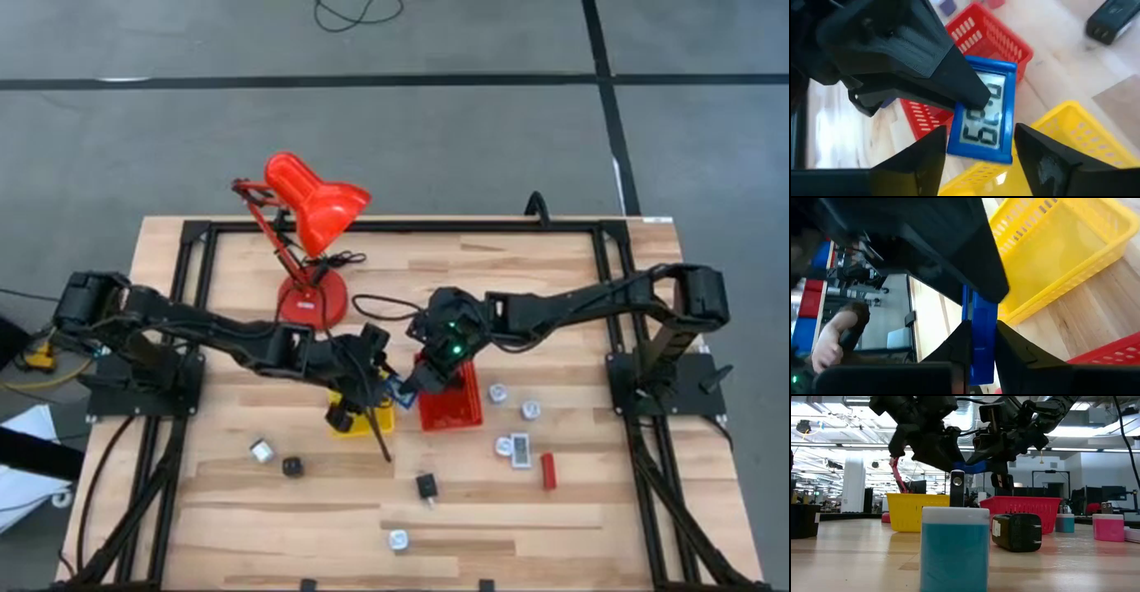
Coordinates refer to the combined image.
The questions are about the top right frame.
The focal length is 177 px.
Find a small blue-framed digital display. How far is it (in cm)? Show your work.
Position in the image: (985, 114)
Endpoints: (978, 160), (995, 59)
Apparent size = √((995 - 978)² + (160 - 59)²) = 102 px
Physical size ≈ 6.3 cm
Depth = focal length × physical size / apparent size = 177 × 6.3 / 102 = 10.9 cm
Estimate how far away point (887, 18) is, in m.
0.080
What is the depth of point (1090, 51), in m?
0.201
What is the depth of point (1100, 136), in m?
0.134
